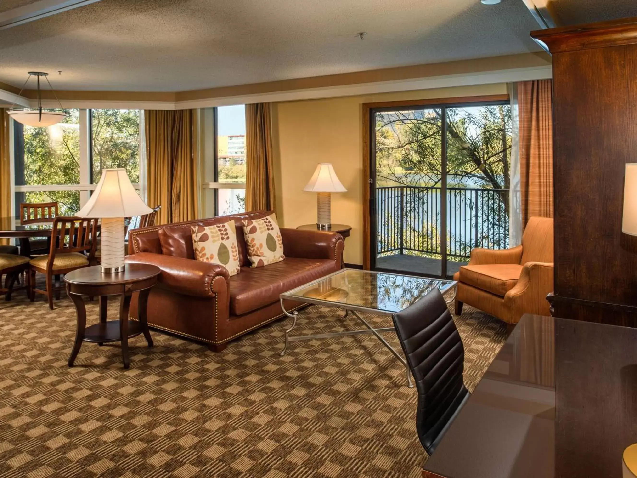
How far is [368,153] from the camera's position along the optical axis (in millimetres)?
6193

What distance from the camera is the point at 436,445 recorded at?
1481 mm

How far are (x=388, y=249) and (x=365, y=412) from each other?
3762 millimetres

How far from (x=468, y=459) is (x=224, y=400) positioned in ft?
6.80

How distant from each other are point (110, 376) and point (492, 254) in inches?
129

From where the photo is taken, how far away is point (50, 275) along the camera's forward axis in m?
4.73

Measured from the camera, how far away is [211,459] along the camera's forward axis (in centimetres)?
229

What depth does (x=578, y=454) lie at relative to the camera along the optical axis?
1.04 m

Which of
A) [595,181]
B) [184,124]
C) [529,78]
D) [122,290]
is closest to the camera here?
[595,181]

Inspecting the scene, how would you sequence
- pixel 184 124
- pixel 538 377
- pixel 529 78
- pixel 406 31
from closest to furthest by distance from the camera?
pixel 538 377, pixel 406 31, pixel 529 78, pixel 184 124

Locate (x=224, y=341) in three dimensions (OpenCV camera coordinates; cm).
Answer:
(-66, 72, 366)

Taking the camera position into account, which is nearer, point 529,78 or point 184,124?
point 529,78

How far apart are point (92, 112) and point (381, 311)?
6.36m

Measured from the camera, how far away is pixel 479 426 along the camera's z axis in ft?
3.82

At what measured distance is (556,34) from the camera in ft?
7.85

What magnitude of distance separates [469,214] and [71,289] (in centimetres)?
413

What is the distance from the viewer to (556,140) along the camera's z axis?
249 centimetres

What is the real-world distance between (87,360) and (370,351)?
6.34ft

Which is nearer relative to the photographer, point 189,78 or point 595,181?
point 595,181

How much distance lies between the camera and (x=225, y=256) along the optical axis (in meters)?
4.25

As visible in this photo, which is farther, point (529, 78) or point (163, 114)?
point (163, 114)

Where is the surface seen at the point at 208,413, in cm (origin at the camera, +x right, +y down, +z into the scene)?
(-58, 92, 273)

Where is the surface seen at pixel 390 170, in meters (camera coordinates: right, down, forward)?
(0.86, -0.82, 6.18)
